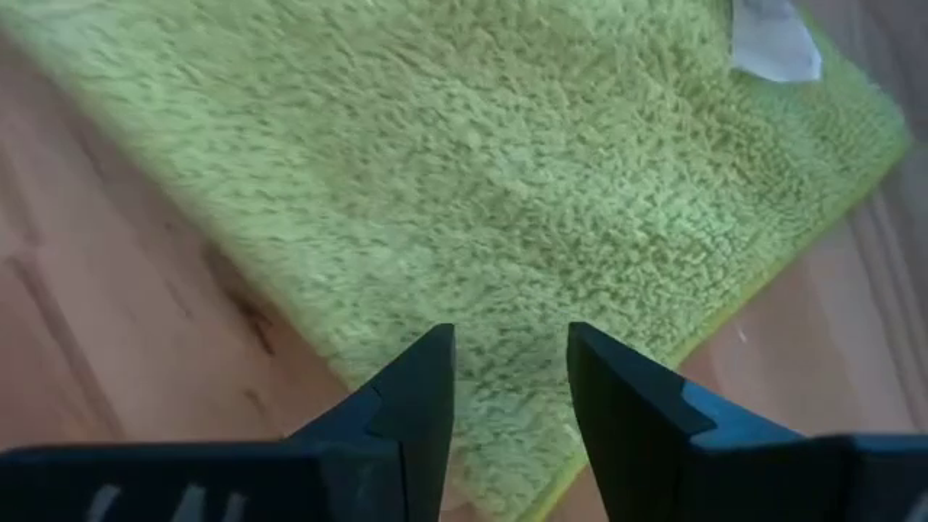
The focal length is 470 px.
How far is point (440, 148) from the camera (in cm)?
12.4
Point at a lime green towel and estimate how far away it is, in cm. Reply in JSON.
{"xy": [503, 167], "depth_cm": 12.5}
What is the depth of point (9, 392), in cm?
11.2
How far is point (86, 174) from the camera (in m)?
0.11
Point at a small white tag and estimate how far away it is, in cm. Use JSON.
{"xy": [775, 51], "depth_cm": 13.1}
